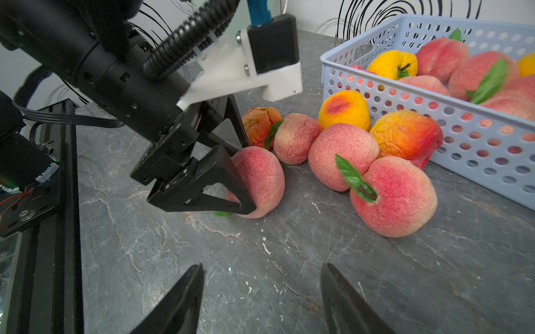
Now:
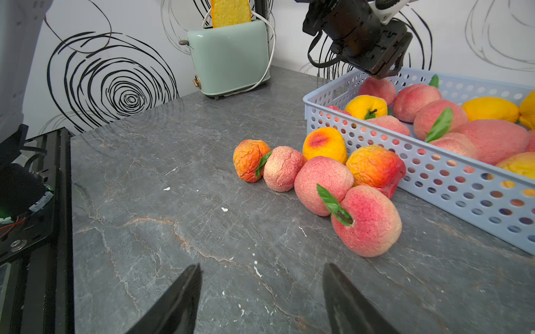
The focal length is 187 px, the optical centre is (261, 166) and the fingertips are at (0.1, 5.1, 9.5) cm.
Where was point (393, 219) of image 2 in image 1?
[428, 195]
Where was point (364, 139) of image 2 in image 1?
[393, 104]
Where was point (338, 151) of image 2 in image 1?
[361, 118]
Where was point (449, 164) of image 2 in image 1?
[503, 131]
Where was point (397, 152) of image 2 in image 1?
[434, 118]
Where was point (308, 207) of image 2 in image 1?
[323, 181]
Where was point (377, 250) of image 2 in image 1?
[405, 231]
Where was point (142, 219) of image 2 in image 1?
[147, 191]
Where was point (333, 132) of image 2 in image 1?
[355, 96]
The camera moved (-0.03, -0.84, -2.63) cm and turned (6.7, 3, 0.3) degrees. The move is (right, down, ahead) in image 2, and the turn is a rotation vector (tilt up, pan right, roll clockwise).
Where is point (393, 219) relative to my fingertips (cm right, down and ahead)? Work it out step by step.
Same point in image 1: (428, 195)
Lens distortion: small
Corrected for the turn = (428, 195) rotated by (-6.7, -3, -0.3) degrees = (415, 215)
Disparity in x = 415 - 393 = 22 px
Pixels from centre = 415 - 261 = 154 px
Depth = (focal length · move right - pixels from centre · move ahead) / disparity = (187 · (-0.03) - 154 · (-2.63)) / 22 = (-5.61 - (-405.02)) / 22 = 399.41 / 22 = 18.2 cm
Right of the camera ≈ 12.8 cm
Down from the camera ≈ 4.8 cm
From the fingertips = (right, down, depth) - fingertips = (12.8, 4.8, 18.2) - (0.1, 5.1, 9.5) = (12.7, -0.3, 8.7) cm
Between the fingers? no
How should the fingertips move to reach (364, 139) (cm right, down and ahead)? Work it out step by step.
Same point in image 1: (393, 104)
Lens distortion: small, but non-square pixels can throw off triangulation
Depth ≈ 28.3 cm
Right of the camera ≈ 15.6 cm
Down from the camera ≈ -3.7 cm
From the fingertips = (right, down, depth) - fingertips = (15.6, -3.7, 28.3) - (0.1, 5.1, 9.5) = (15.5, -8.8, 18.8) cm
Between the fingers? no
